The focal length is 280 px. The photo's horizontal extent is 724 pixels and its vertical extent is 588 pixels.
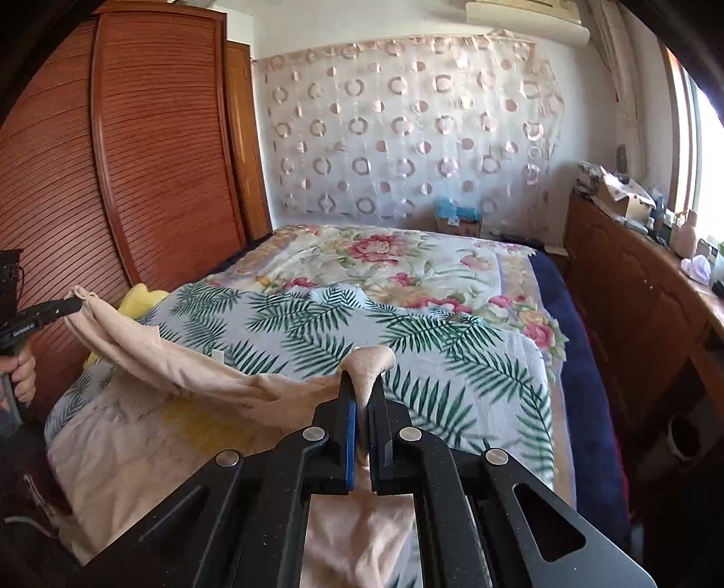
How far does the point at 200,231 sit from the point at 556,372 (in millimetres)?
1381

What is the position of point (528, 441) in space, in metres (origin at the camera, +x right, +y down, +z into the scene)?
(0.137, 0.109, 0.180)

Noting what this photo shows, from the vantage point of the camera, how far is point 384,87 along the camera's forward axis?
1451mm

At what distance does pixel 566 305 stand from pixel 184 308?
1.04 m

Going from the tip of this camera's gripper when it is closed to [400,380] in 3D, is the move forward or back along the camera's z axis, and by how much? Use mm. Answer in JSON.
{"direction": "forward", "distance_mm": 129}

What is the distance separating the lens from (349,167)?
1.85m

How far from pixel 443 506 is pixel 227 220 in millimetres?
1433

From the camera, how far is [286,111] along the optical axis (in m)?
1.71

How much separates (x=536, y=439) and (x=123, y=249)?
1157 millimetres

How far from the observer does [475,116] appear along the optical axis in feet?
4.54

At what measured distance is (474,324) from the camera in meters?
0.31

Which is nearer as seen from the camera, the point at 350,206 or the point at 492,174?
the point at 492,174

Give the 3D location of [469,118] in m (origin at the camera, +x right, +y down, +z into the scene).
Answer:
(0.702, -1.219, 1.410)

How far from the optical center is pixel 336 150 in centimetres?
180.2

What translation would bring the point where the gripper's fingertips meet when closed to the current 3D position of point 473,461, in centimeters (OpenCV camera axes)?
(3.1, 0.8, -6.2)

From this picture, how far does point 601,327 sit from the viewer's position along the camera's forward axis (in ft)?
3.45

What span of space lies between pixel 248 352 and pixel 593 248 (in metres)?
1.73

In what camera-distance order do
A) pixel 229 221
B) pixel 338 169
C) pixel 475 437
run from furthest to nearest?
pixel 338 169 > pixel 229 221 > pixel 475 437

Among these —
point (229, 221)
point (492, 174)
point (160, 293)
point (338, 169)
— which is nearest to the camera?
point (160, 293)

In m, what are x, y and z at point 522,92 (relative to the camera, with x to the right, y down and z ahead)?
(1.033, -1.374, 1.155)

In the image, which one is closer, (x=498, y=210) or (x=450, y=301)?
(x=450, y=301)

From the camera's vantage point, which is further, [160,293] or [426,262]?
[426,262]

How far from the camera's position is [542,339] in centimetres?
63.7

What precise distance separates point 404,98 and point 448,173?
609mm

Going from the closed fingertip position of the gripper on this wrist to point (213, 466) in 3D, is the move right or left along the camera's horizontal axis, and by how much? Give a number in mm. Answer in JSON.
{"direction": "left", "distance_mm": 41}

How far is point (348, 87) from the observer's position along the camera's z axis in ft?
4.95

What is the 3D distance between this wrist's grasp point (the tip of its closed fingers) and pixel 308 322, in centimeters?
23.2
